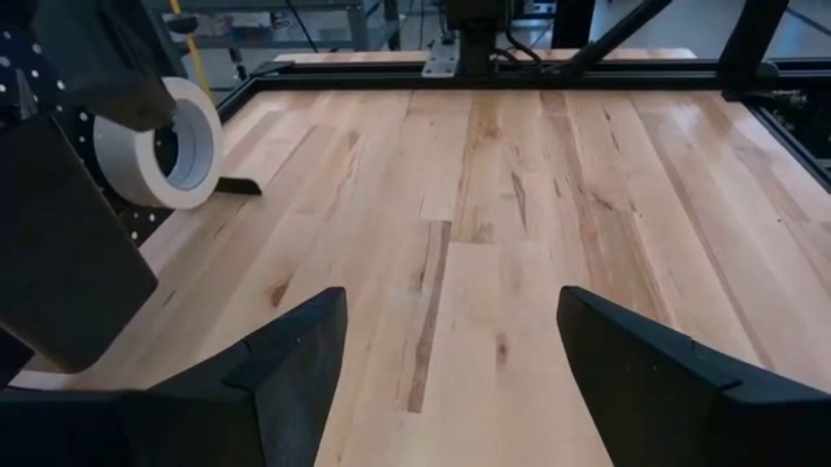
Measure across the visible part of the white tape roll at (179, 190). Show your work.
Actual span: about 11.9 cm
Edges: (109, 184), (219, 119)
Span in pixels = sqrt((219 - 109)^2 + (184 - 119)^2) = 128 px
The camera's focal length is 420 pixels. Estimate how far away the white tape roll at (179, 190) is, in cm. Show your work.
Distance from the camera = focal length * actual span / span in pixels = 420 * 11.9 / 128 = 39.0 cm
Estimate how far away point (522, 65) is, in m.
0.655
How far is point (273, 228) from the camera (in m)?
0.421
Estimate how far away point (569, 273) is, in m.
0.351
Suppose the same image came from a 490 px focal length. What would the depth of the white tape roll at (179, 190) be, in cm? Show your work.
Distance from the camera = focal length * actual span / span in pixels = 490 * 11.9 / 128 = 45.6 cm
